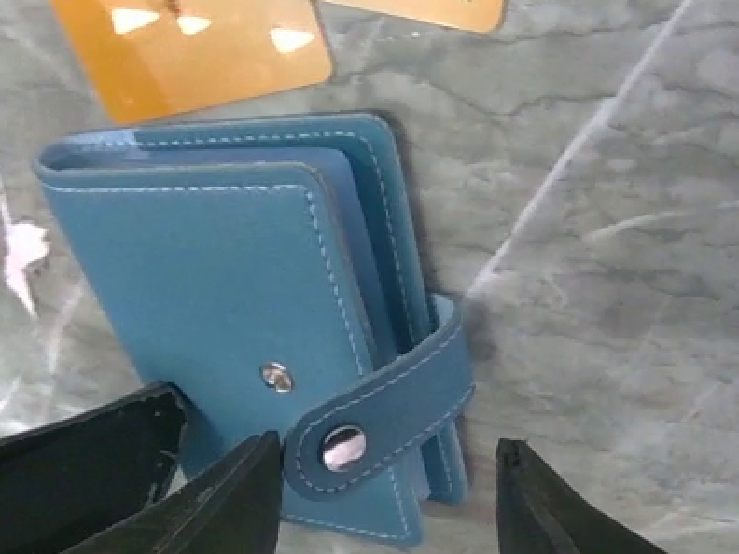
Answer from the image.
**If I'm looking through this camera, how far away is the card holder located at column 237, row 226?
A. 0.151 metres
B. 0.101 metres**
A

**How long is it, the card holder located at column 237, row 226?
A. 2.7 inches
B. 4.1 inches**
B

